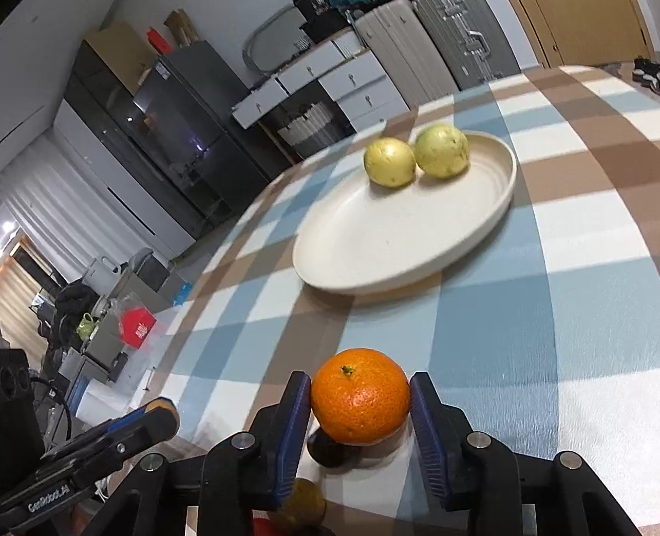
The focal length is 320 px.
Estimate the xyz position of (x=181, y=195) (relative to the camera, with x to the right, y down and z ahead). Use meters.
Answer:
(-1.438, -0.722, 2.756)

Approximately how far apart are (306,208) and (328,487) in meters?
0.36

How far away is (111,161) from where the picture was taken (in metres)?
2.57

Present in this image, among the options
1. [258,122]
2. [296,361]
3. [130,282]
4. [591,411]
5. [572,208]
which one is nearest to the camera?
[591,411]

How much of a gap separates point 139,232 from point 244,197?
1.84m

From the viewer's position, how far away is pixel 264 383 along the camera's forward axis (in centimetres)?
22.1

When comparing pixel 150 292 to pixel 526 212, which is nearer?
pixel 526 212

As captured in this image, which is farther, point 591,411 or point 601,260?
point 601,260

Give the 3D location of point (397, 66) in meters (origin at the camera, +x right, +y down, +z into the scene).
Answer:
(0.323, -1.079, 1.395)

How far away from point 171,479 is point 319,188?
0.43 metres

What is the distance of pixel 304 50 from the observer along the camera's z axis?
162.9 cm

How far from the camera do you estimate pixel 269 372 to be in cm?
22.6

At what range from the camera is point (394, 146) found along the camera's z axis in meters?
0.28

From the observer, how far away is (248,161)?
7.039 ft

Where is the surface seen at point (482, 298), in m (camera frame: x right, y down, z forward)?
(0.083, 0.015, 0.158)

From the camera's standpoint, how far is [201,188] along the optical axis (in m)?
2.63

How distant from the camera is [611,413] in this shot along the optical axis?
75mm

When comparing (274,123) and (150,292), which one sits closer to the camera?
(150,292)

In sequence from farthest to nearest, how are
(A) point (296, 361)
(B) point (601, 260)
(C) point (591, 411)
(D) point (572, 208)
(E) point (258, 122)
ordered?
(E) point (258, 122)
(A) point (296, 361)
(D) point (572, 208)
(B) point (601, 260)
(C) point (591, 411)

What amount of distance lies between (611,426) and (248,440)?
130 mm

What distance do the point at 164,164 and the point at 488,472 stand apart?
10.028 ft

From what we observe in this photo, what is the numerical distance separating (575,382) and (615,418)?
0.03m

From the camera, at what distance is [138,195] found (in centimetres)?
288.0
